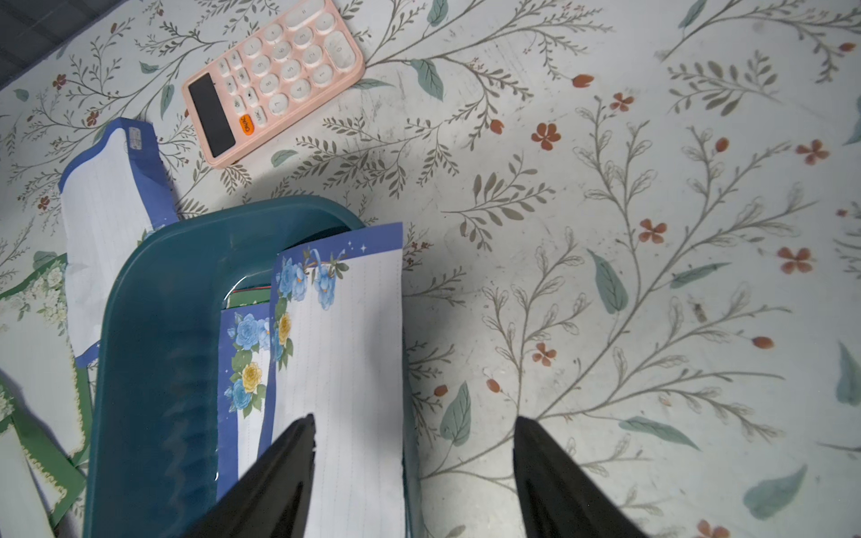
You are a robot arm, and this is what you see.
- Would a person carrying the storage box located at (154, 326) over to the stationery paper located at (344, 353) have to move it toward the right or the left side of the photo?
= right
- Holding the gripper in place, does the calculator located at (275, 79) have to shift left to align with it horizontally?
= no
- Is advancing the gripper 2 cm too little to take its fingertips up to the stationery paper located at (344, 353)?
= yes
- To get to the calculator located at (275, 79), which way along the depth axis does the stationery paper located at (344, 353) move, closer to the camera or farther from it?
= farther
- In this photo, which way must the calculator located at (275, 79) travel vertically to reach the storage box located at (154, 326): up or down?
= down
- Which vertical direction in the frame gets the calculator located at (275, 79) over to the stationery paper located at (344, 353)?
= down
